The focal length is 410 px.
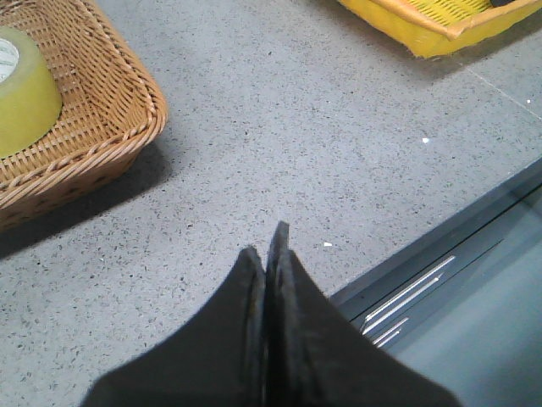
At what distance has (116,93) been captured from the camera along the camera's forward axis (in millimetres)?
332

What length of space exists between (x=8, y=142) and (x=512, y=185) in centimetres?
40.2

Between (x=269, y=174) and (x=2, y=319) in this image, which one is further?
(x=269, y=174)

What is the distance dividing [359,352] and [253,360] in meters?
0.019

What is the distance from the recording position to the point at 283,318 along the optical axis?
0.085 metres

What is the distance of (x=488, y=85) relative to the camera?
0.404 meters

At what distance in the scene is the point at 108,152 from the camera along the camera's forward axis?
26.4cm

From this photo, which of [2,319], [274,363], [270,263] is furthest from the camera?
[2,319]

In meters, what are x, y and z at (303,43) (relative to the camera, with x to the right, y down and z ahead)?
(0.034, -0.151, 0.446)

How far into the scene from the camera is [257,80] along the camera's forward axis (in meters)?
0.409

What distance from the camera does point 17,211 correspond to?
269 millimetres

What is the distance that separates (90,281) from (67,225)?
5.2 cm

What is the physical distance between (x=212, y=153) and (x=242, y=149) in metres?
0.026

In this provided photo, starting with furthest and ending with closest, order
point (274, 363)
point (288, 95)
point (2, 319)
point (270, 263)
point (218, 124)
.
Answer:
point (288, 95) → point (218, 124) → point (2, 319) → point (270, 263) → point (274, 363)

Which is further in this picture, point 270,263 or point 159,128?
point 159,128

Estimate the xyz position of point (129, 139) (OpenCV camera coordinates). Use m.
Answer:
(-0.092, -0.029, 0.270)

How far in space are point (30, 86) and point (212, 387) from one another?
32.6cm

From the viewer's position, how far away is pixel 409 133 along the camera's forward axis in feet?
1.199

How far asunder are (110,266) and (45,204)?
0.061m

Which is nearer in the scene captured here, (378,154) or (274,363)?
(274,363)

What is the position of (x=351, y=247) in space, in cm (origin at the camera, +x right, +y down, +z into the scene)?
(5.7, 4.5, 29.8)

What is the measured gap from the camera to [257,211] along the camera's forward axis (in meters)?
0.316

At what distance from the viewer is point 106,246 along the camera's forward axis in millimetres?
297
